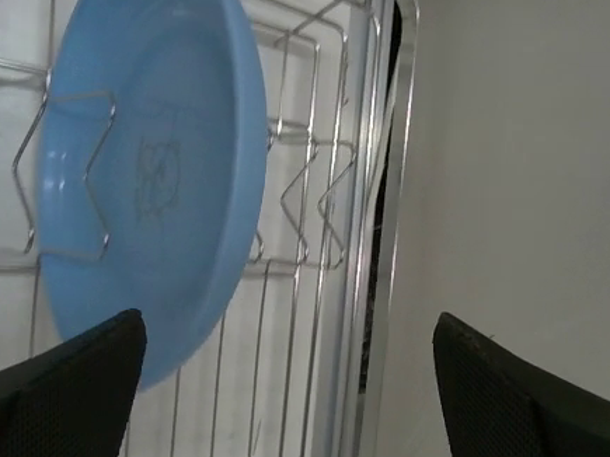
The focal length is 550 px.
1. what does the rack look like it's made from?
it looks like it's made of shiny metal wire.
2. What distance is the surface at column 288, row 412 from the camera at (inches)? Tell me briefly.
Roughly 17.5 in from the viewpoint.
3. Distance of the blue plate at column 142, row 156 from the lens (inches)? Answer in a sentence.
The blue plate at column 142, row 156 sits about 10.2 in away.
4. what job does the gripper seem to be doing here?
it seems to be putting a plate into a dish rack or taking it out.
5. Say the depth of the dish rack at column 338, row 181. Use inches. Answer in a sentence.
It's about 17.9 in away.
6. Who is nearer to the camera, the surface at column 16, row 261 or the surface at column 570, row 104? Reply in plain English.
The surface at column 16, row 261, by the look of it.
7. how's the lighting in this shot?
pretty dim, with dark shadows
